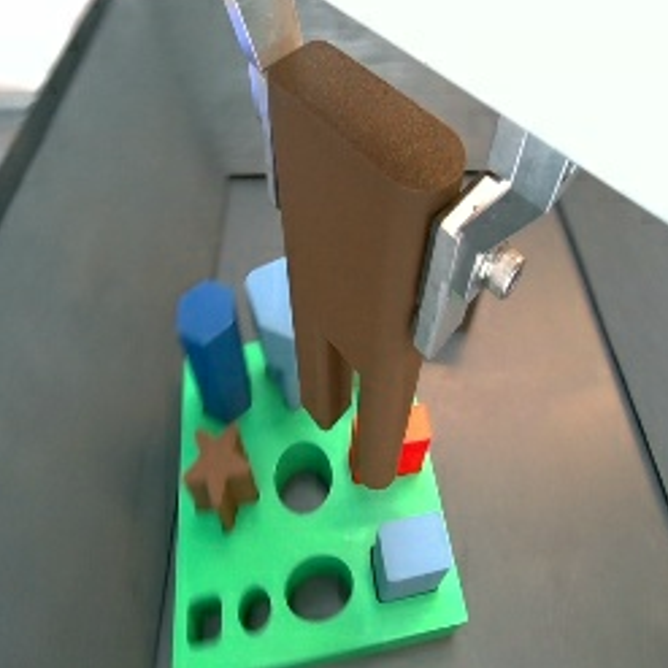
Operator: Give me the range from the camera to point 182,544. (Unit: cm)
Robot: about 35.7 cm
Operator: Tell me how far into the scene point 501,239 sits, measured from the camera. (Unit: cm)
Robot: about 10.4 cm
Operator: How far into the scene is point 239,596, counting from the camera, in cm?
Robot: about 34.0 cm
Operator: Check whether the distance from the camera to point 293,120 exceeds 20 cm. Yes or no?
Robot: no
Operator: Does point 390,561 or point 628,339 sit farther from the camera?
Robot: point 628,339
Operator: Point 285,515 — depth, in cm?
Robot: about 36.9 cm
